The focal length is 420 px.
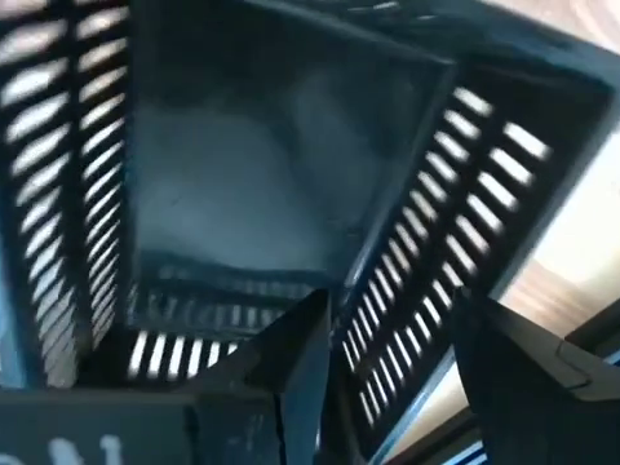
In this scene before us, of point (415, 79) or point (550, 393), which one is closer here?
point (550, 393)

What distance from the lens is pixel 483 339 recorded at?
3.30 inches

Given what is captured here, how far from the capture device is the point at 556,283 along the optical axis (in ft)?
0.632

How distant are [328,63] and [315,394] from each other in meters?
0.104

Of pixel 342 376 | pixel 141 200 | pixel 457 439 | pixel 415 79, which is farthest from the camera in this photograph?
pixel 457 439

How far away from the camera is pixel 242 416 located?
0.137 feet

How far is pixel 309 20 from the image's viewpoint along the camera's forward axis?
13.0 cm

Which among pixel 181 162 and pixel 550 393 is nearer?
pixel 550 393

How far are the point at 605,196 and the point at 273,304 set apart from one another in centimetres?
15.2

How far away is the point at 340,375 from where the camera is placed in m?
0.200

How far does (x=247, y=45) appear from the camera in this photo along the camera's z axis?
0.134 m

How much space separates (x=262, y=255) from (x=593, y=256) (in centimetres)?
15.2

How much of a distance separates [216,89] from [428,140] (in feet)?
0.246

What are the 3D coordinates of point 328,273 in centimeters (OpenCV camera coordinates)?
(0.9, 1.8, 18.9)

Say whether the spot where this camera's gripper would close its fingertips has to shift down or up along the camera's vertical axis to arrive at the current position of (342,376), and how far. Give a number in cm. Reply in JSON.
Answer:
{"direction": "down", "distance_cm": 4.9}

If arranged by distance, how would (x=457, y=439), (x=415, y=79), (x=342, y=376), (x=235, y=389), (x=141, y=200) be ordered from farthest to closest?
(x=457, y=439) > (x=342, y=376) > (x=141, y=200) > (x=415, y=79) > (x=235, y=389)

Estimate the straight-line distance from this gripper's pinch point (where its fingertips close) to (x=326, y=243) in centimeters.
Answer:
7.5

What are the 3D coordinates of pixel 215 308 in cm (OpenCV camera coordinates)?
(-4.3, 3.5, 19.8)

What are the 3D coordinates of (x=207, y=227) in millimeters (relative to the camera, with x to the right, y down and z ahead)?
(-41, -2, 175)

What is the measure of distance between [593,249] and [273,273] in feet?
0.482

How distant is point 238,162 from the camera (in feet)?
0.519

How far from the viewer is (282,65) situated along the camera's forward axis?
0.453ft

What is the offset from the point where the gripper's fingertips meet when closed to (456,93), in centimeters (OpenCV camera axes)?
(2.7, -6.5, 2.8)

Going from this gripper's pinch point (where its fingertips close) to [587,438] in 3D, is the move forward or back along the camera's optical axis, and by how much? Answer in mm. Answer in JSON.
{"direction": "back", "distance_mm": 55}

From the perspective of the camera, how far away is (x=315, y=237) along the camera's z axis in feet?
0.584

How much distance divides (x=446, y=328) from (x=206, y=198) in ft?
0.331
